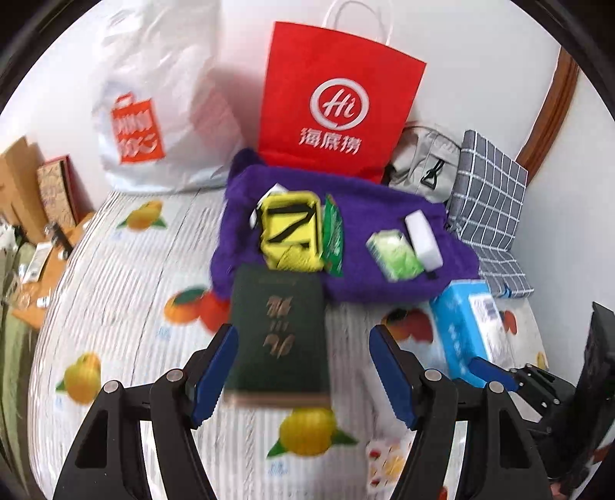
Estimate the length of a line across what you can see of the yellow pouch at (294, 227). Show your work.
Actual span ~ 7.2 cm
Edge pixels: (261, 228), (322, 227)
Span in the image = sqrt((322 - 261)**2 + (228 - 227)**2) = 61 px
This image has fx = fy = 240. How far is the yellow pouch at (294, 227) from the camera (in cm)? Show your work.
Distance from the camera = focal length * actual span / span in the image = 240 * 7.2 / 61 = 28.3 cm
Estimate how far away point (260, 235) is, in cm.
27.3
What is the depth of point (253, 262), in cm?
25.0
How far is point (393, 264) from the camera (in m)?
0.291
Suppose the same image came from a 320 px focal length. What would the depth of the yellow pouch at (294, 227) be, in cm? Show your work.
Distance from the camera = focal length * actual span / span in the image = 320 * 7.2 / 61 = 37.8 cm
